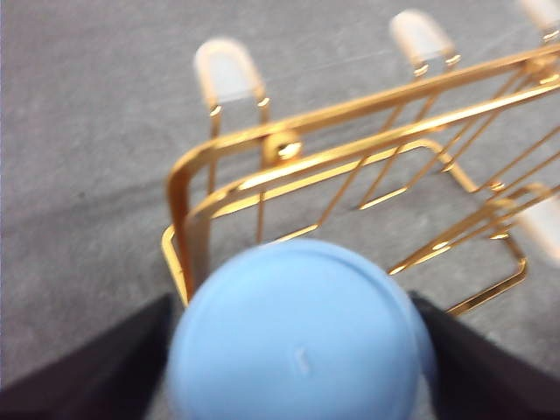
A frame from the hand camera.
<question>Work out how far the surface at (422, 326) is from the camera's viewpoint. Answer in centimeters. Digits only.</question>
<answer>9.8</answer>
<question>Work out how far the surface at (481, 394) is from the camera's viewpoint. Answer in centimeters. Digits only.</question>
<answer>8.2</answer>
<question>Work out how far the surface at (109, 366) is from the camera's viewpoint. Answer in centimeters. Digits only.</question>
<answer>8.4</answer>
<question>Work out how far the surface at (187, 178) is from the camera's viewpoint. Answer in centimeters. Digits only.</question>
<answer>9.9</answer>
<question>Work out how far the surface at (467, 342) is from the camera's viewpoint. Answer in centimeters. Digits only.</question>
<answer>9.3</answer>
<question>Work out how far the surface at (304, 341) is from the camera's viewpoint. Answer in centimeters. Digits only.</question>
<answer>8.9</answer>
